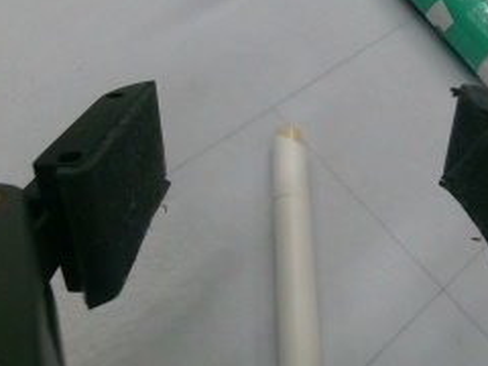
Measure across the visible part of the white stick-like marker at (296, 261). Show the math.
Physical size ≈ 1.3 cm
Edges: (275, 263), (314, 261)
Size in the image = √((314 − 275)² + (263 − 261)²) = 39 px
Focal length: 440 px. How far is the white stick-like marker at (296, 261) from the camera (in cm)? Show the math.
Depth = focal length × physical size ÷ size in the image = 440 × 1.3 ÷ 39 = 14.7 cm
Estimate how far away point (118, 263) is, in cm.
8.6
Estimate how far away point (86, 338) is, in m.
0.134
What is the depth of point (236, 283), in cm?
14.5
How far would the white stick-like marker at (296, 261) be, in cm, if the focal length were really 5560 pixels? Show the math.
Depth = focal length × physical size ÷ size in the image = 5560 × 1.3 ÷ 39 = 185.3 cm
